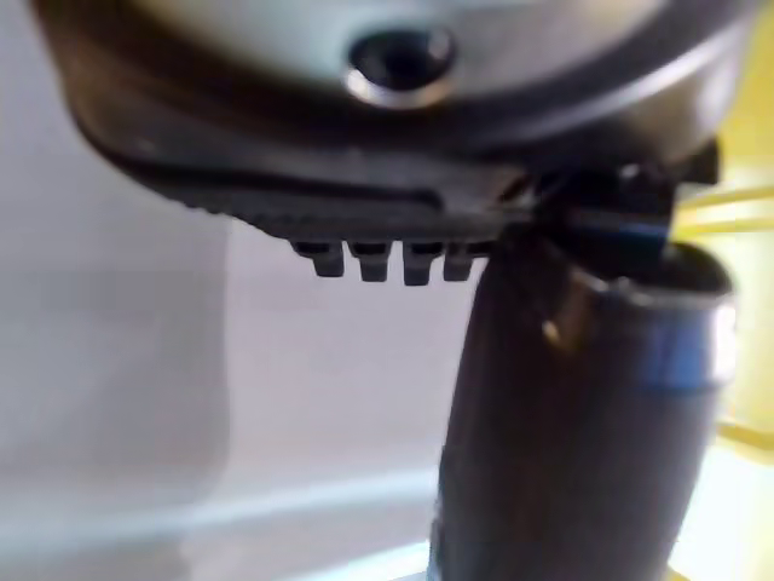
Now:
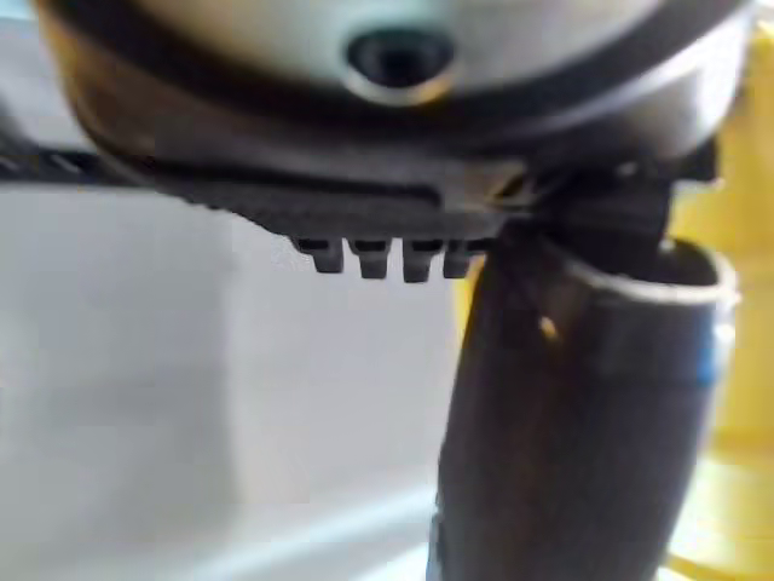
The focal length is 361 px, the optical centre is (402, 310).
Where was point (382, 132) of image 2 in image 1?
on the gripper
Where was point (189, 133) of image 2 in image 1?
on the gripper
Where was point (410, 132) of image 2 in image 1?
on the gripper
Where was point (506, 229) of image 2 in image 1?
on the gripper
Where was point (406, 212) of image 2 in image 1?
on the gripper
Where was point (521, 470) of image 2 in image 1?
on the gripper
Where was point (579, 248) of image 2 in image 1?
on the gripper
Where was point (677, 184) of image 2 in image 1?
on the gripper
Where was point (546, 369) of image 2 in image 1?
on the gripper
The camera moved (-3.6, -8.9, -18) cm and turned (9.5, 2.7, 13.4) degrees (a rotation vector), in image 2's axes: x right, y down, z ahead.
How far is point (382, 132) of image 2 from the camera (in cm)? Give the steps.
Same point in image 1: it moves with the camera, so can't triangulate
Depth ≈ 4.6 cm
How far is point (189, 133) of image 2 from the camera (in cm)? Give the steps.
Same point in image 1: it moves with the camera, so can't triangulate
Depth ≈ 4.6 cm
